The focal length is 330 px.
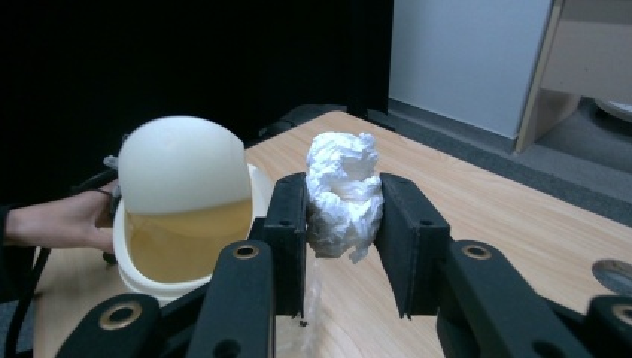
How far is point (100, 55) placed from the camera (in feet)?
3.50

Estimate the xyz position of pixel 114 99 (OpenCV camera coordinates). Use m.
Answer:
(-0.717, -0.283, 1.146)

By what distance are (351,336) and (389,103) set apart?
72.42 inches

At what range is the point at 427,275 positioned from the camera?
0.08 m

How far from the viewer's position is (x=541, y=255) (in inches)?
14.26

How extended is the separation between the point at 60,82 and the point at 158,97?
0.30 m

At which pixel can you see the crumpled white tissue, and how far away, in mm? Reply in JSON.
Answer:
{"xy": [343, 196], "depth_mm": 98}

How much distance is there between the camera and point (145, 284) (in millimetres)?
213

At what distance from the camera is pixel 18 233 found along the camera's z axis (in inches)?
12.55

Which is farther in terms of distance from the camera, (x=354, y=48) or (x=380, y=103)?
(x=380, y=103)

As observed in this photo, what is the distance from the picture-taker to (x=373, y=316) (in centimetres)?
32.9

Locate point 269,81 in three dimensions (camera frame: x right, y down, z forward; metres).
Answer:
(-0.222, -0.466, 1.551)

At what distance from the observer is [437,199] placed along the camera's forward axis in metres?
0.46

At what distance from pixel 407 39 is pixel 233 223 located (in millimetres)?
1728

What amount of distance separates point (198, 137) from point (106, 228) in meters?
0.23

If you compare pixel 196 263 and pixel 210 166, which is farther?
pixel 196 263

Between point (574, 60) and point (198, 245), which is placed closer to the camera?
point (198, 245)

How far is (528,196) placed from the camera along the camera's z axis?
1.446 feet
